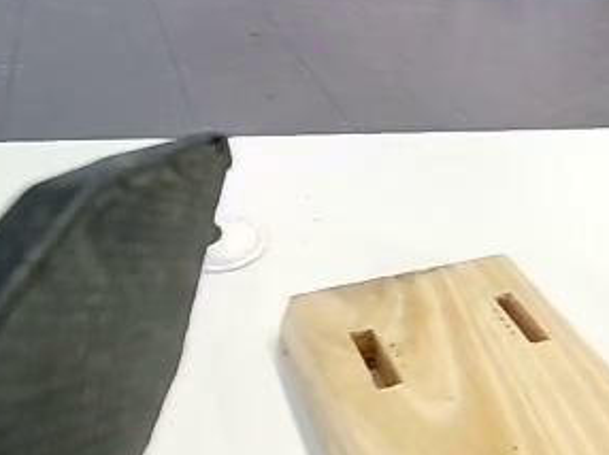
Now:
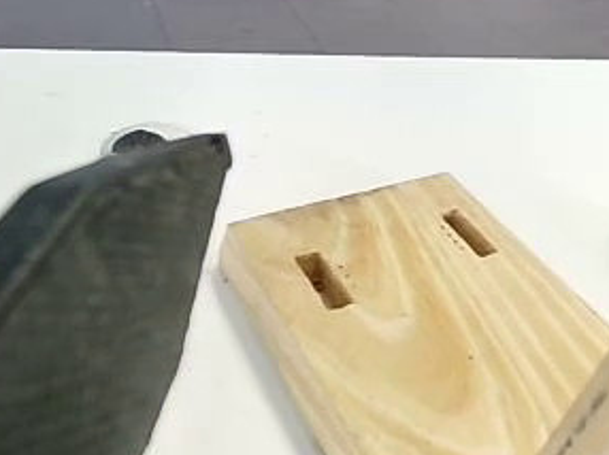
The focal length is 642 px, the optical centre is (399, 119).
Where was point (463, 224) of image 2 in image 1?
[516, 308]
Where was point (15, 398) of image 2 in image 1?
on the gripper
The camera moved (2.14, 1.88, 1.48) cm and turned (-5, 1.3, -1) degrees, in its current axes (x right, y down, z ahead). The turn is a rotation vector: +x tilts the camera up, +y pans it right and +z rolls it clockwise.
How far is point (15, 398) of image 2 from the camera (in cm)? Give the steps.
In image 1: it moves with the camera, so can't triangulate
Estimated depth ≈ 5.3 cm
